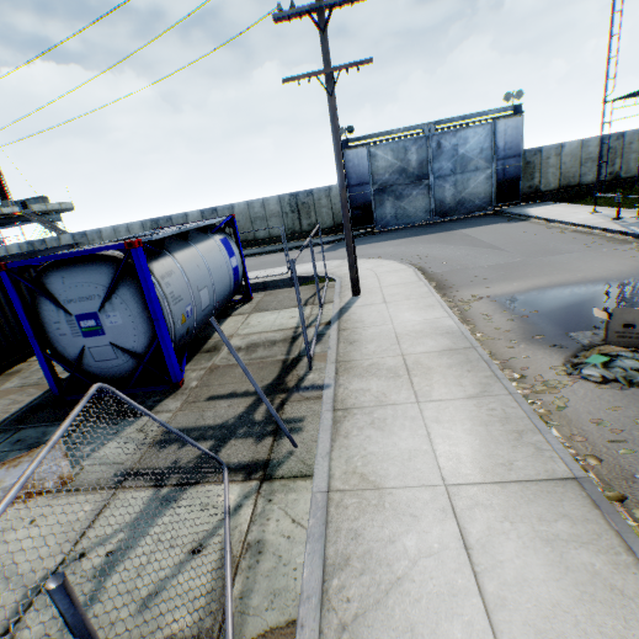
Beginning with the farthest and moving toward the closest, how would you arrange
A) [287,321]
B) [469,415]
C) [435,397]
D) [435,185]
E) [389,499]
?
[435,185] → [287,321] → [435,397] → [469,415] → [389,499]

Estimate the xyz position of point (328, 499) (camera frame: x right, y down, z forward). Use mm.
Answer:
(90, 2081, 4420)

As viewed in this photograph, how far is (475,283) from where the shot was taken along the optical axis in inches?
494

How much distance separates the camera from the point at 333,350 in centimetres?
866

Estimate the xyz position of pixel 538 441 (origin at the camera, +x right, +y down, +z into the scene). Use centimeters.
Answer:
(268, 151, 490)

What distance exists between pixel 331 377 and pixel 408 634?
468 cm

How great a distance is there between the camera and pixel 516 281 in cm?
1213

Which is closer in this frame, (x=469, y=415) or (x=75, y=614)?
(x=75, y=614)

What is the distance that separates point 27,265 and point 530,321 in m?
10.8

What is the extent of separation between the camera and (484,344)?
828 cm

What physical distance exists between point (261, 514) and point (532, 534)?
108 inches

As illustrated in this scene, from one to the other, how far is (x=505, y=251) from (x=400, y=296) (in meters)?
6.81

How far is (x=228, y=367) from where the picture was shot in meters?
8.61

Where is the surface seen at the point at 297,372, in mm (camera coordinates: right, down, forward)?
(-465, 1083, 7836)

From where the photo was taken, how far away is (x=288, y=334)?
10123 millimetres

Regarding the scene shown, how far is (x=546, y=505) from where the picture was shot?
396cm

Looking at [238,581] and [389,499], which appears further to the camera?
[389,499]

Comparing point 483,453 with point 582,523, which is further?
point 483,453

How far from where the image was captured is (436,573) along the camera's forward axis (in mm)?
3406

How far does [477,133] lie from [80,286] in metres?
27.4

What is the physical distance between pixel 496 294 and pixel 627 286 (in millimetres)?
2901

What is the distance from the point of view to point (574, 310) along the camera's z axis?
926 cm

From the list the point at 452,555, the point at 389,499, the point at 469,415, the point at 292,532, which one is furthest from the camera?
the point at 469,415
